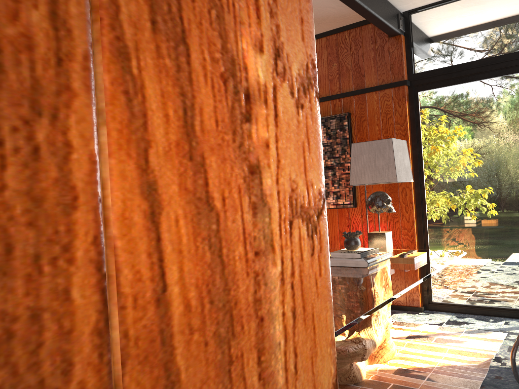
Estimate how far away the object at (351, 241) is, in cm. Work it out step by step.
Edge pixels: (352, 231), (352, 250)
Physical size ≈ 11.0 cm
Size in the image = 250 − 231 = 19 px
Focal length ≈ 450 px
Depth = focal length × physical size / size in the image = 450 × 11.0 / 19 = 260.5 cm
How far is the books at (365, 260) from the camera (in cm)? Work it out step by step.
Edge pixels: (330, 263), (391, 256)
Physical size ≈ 36.1 cm
Size in the image = √((391 − 330)² + (263 − 256)²) = 61 px
Depth = focal length × physical size / size in the image = 450 × 36.1 / 61 = 266.3 cm
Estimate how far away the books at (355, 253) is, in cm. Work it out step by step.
Edge pixels: (330, 255), (379, 251)
Physical size ≈ 29.2 cm
Size in the image = √((379 − 330)² + (255 − 251)²) = 49 px
Depth = focal length × physical size / size in the image = 450 × 29.2 / 49 = 268.2 cm
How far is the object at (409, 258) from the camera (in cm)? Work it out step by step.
Edge pixels: (390, 257), (426, 257)
Physical size ≈ 21.1 cm
Size in the image = 426 − 390 = 36 px
Depth = focal length × physical size / size in the image = 450 × 21.1 / 36 = 263.8 cm
